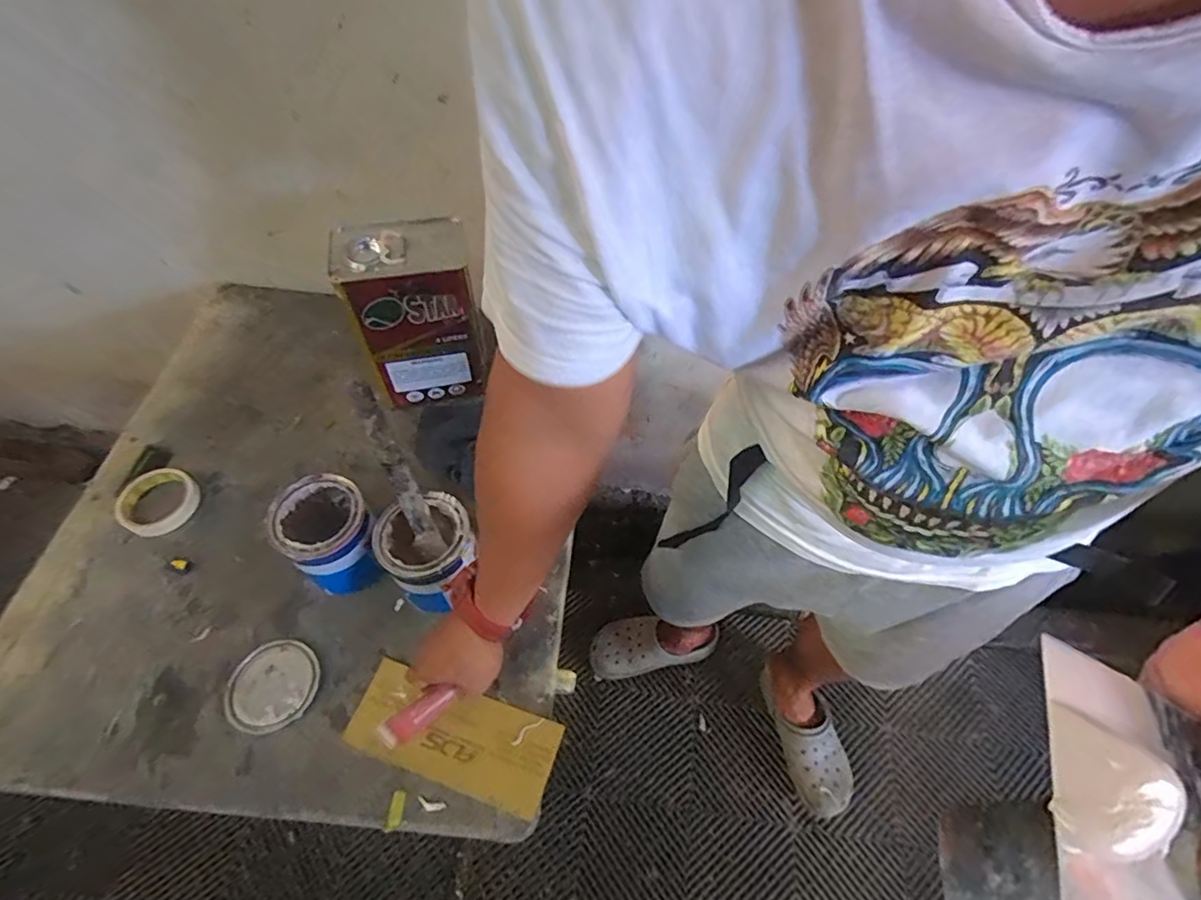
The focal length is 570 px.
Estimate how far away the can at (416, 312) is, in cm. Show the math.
Edges: (389, 222), (426, 403)
True size: about 26.3 cm
Apparent size = sqrt((426 - 389)^2 + (403 - 222)^2) = 185 px
Distance from the camera = focal length * true size / apparent size = 570 * 26.3 / 185 = 81.0 cm
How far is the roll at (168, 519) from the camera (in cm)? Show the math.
Edges: (114, 504), (200, 503)
True size: about 11.8 cm
Apparent size = sqrt((200 - 114)^2 + (504 - 503)^2) = 86 px
Distance from the camera = focal length * true size / apparent size = 570 * 11.8 / 86 = 78.2 cm
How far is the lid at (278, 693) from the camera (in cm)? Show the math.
Edges: (226, 687), (319, 687)
True size: about 10.7 cm
Apparent size = 319 - 226 = 93 px
Distance from the camera = focal length * true size / apparent size = 570 * 10.7 / 93 = 65.6 cm
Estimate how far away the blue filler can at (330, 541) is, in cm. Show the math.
Edges: (326, 472), (327, 593)
True size: about 14.7 cm
Apparent size = sqrt((327 - 326)^2 + (593 - 472)^2) = 121 px
Distance from the camera = focal length * true size / apparent size = 570 * 14.7 / 121 = 69.2 cm
